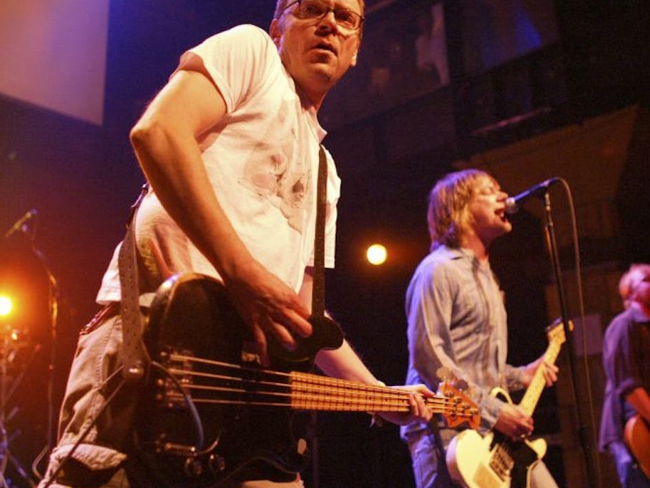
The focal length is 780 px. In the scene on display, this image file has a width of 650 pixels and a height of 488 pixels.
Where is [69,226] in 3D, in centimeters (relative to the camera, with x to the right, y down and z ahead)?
(-355, -25, 1104)

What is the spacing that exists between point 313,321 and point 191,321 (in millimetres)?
352

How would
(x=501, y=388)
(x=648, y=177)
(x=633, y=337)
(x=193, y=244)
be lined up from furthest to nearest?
(x=648, y=177)
(x=633, y=337)
(x=501, y=388)
(x=193, y=244)

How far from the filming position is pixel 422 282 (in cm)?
436

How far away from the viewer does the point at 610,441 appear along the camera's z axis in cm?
687

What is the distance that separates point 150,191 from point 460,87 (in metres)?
10.3

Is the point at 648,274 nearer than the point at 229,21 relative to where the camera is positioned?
Yes

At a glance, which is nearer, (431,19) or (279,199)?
(279,199)

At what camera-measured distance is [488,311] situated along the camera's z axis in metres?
4.33

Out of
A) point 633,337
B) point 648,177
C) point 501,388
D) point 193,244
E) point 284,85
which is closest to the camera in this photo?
point 193,244

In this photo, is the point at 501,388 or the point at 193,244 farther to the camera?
the point at 501,388

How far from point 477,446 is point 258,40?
99.2 inches

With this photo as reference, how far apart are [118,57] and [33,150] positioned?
1.88 metres

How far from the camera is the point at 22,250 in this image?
10.4 metres

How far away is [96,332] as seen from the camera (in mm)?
1811

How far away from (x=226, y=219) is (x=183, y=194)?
11 centimetres

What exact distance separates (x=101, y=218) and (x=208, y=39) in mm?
9873

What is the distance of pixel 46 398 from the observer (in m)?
10.5

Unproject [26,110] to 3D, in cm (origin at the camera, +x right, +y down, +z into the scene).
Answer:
(-393, -176, 1042)

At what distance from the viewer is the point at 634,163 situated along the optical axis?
33.3 ft

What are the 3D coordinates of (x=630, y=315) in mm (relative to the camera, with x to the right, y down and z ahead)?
(2800, 655, 7028)

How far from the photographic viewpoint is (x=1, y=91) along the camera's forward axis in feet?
29.3

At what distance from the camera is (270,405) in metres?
1.88
